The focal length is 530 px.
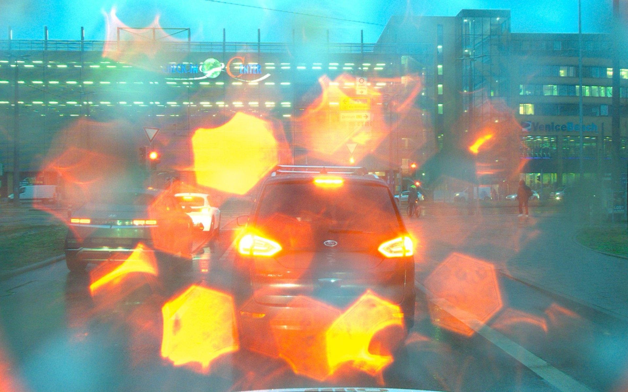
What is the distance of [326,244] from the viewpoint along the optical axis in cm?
471

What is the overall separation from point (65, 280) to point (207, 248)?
841 cm

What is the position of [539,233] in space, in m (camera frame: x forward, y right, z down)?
(15.97, 6.66, 1.18)

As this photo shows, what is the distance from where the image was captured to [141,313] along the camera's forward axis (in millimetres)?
9616

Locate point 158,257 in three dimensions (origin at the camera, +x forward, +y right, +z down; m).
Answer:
(9.79, -2.98, 1.14)

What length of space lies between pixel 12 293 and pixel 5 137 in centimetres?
8372

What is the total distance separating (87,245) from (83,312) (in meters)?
1.14

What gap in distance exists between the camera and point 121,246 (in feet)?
31.7

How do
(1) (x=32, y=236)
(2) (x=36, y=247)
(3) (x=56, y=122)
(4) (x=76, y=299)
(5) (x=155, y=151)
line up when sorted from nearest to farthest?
(4) (x=76, y=299) → (2) (x=36, y=247) → (1) (x=32, y=236) → (5) (x=155, y=151) → (3) (x=56, y=122)

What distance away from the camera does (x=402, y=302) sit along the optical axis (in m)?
4.74

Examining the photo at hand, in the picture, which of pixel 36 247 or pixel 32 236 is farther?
pixel 32 236

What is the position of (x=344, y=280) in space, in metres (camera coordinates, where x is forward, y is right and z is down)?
(4.66, 0.22, 0.74)

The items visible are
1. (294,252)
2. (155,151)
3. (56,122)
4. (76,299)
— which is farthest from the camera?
(56,122)

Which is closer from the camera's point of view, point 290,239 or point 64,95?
point 290,239

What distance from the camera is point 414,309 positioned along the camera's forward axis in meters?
4.67

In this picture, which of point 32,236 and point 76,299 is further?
point 32,236

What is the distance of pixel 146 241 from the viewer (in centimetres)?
974

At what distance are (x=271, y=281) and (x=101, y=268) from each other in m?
6.04

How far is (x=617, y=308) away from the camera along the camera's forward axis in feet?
22.6

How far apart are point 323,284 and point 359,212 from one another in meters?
0.69

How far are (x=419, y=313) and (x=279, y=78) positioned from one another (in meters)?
23.3

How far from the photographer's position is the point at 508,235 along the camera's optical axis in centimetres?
1605

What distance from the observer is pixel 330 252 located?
15.5 feet
